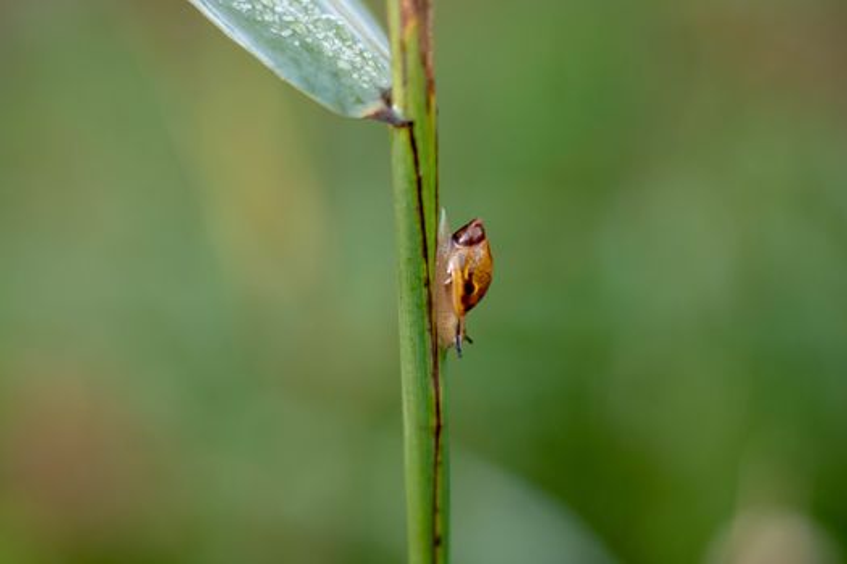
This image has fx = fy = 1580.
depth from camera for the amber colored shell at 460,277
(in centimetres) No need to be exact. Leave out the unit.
14
